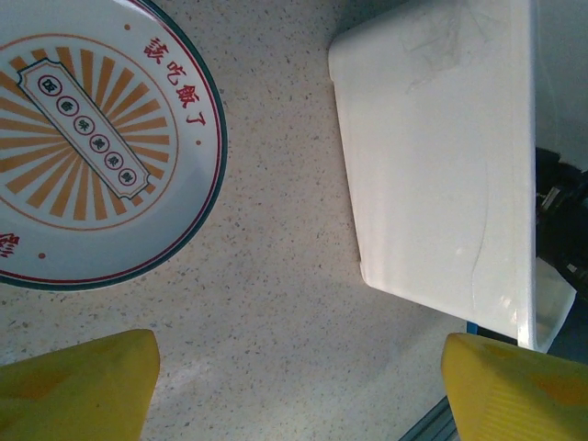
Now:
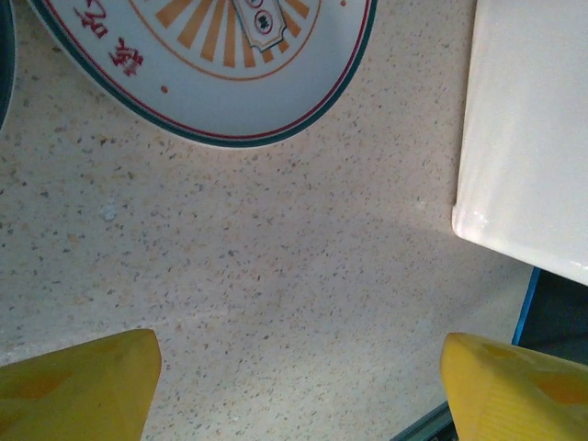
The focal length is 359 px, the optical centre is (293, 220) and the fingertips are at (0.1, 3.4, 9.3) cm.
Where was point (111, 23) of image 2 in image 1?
out of view
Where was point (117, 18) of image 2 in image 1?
out of view
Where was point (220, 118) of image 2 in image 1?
[98, 263]
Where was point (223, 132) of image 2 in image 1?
[105, 273]
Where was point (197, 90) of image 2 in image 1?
[73, 246]
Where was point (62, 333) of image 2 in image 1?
out of view
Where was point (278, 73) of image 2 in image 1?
[150, 210]
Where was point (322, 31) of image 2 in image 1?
[184, 167]
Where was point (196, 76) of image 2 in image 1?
[71, 236]
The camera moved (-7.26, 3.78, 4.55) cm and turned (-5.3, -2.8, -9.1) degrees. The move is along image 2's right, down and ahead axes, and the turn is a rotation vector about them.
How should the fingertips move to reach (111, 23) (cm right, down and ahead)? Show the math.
Same point in image 1: out of view, so can't triangulate
Depth by eye ≈ 14.0 cm
Right of the camera ≈ -7.2 cm
Down from the camera ≈ -7.8 cm
From the fingertips = (right, down, depth) − fingertips = (-7.2, -7.8, 14.0) − (0.1, 3.4, 9.3) = (-7.3, -11.2, 4.7) cm
Is that point where the fingertips would close? no
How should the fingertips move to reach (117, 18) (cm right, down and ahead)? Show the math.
Same point in image 1: out of view, so can't triangulate
Depth by eye ≈ 14.2 cm
Right of the camera ≈ -7.1 cm
Down from the camera ≈ -8.1 cm
From the fingertips = (right, down, depth) − fingertips = (-7.1, -8.1, 14.2) − (0.1, 3.4, 9.3) = (-7.2, -11.5, 4.9) cm
Is that point where the fingertips would close? no
